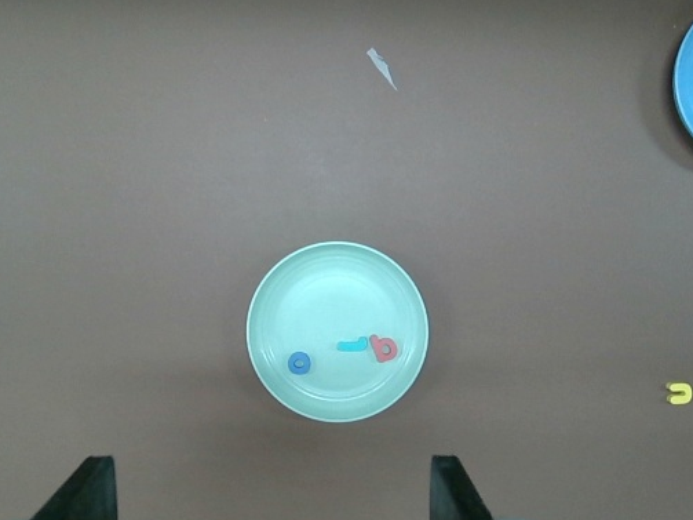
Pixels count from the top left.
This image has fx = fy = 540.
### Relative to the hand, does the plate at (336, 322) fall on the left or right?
right

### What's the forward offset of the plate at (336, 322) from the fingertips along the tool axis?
approx. 43.4 cm

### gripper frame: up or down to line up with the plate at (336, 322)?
down

